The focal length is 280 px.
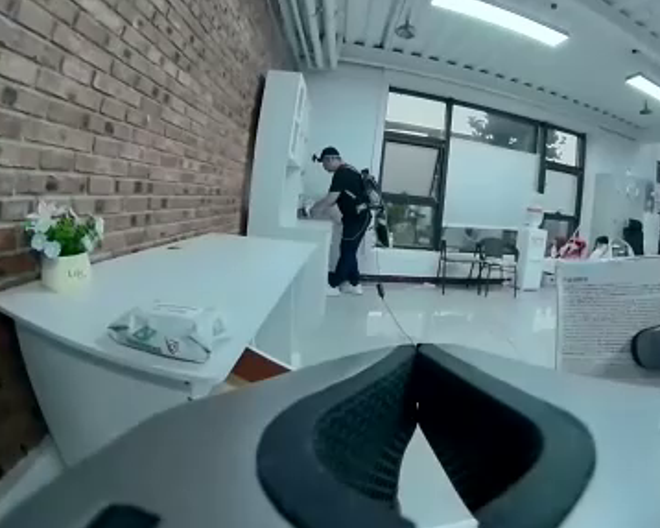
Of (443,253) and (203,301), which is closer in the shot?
(203,301)

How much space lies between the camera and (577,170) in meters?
3.00

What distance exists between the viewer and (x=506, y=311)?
8.422 feet

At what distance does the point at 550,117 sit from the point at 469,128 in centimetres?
136.2

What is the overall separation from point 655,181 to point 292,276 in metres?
5.56

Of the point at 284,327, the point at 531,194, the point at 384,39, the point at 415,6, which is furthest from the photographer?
the point at 531,194

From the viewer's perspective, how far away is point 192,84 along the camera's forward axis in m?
1.10

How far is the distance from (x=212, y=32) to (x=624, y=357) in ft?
5.58

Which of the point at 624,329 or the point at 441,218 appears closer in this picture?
the point at 624,329

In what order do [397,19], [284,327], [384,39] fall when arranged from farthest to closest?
[384,39] → [397,19] → [284,327]

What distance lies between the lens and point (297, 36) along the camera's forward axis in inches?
87.77

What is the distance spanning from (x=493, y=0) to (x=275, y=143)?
1886 millimetres

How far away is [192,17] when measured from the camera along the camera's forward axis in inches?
35.54

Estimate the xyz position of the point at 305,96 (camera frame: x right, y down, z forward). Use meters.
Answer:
(-0.270, -1.387, 2.155)

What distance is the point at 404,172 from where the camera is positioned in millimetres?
3414

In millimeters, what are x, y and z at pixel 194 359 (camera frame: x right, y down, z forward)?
(-205, 143, 422)

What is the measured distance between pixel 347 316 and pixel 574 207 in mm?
3807

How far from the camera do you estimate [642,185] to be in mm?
2558

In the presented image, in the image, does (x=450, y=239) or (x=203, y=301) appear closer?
(x=203, y=301)

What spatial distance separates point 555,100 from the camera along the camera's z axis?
2.69m

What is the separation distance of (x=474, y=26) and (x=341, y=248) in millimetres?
2627

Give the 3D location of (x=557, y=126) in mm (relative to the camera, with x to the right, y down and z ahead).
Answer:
(3260, -1970, 2874)

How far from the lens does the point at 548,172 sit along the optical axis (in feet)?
10.16
